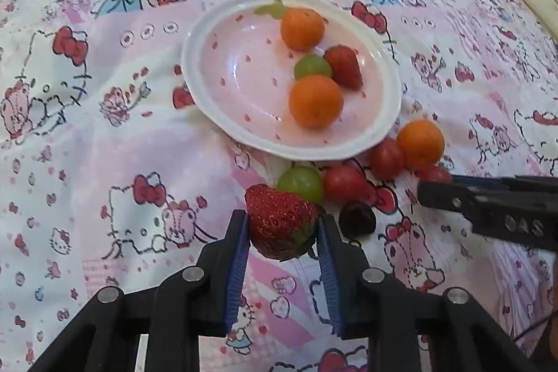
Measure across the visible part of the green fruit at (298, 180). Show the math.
Real size ≈ 3.0 cm
Opposite edges: (282, 174), (323, 190)
Size in the image = √((323 − 282)² + (190 − 174)²) = 44 px
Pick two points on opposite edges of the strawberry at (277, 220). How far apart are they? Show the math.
Real size ≈ 2.9 cm
Opposite edges: (267, 256), (287, 192)
Size in the image = √((287 − 267)² + (256 − 192)²) = 67 px
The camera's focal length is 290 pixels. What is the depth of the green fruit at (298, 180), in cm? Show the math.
Distance from the camera = focal length × real size ÷ size in the image = 290 × 3.0 ÷ 44 = 19.8 cm
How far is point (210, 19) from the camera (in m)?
0.246
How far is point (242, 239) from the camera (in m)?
0.100
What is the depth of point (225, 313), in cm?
6.6
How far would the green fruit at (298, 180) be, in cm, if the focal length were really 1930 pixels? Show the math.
Distance from the camera = focal length × real size ÷ size in the image = 1930 × 3.0 ÷ 44 = 131.6 cm
